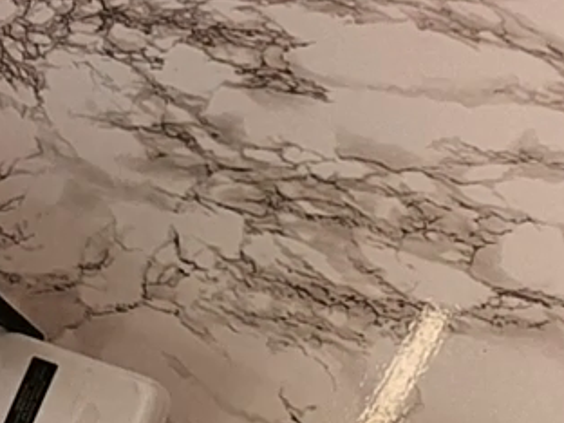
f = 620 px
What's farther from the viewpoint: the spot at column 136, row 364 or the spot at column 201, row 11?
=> The spot at column 201, row 11, I'd say.
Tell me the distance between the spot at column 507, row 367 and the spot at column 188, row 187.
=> I get 8.2 inches.
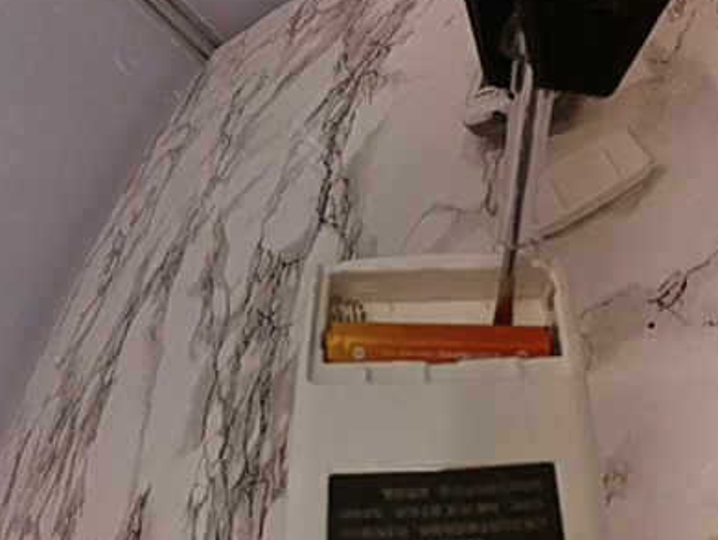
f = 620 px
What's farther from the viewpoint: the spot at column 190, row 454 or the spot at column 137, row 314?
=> The spot at column 137, row 314, I'd say.
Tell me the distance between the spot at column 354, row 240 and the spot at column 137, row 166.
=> I get 18.9 inches.
